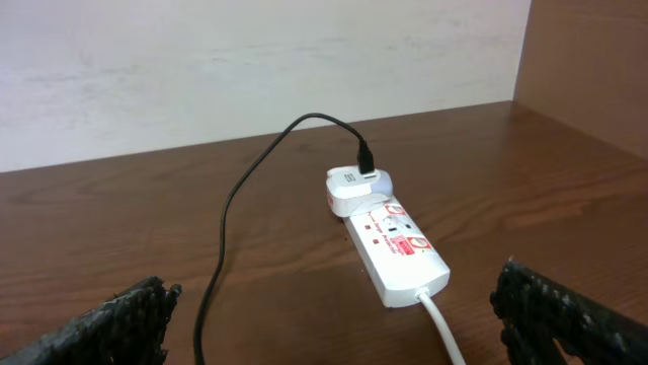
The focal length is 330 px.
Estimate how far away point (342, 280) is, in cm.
30.8
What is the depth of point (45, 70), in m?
0.484
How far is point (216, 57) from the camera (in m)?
0.526
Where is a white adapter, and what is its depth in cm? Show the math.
Pixel: (358, 192)
Edge pixels: (327, 195), (391, 181)
Apparent size = sqrt((391 - 327)^2 + (195 - 181)^2) = 66 px
Physical size ≈ 7.0 cm
Distance from the camera = focal length * physical size / apparent size = 330 * 7.0 / 66 = 35.0 cm
